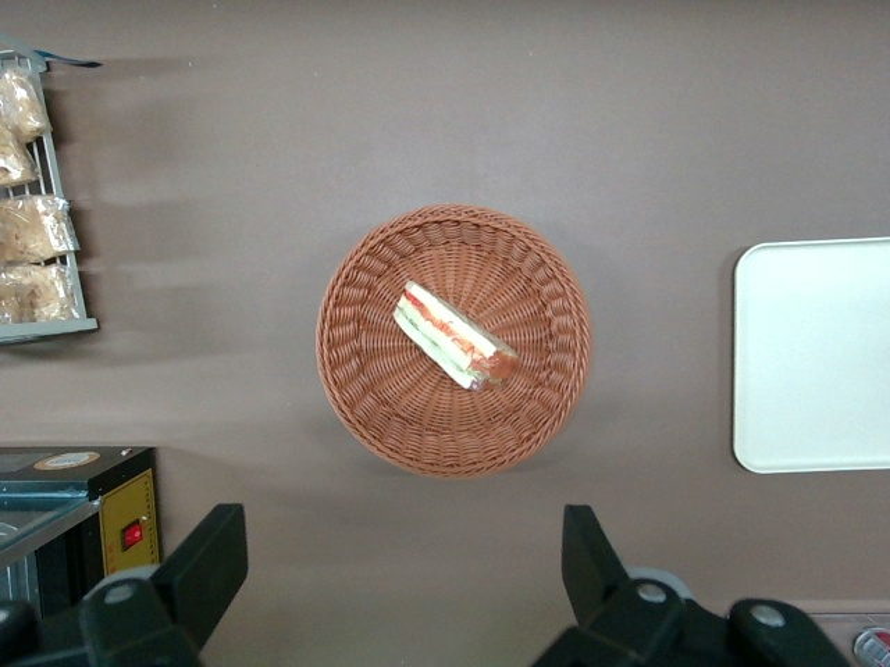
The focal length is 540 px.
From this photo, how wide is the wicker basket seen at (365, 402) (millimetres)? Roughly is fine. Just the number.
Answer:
293
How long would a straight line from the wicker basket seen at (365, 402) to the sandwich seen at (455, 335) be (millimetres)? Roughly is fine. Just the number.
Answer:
154
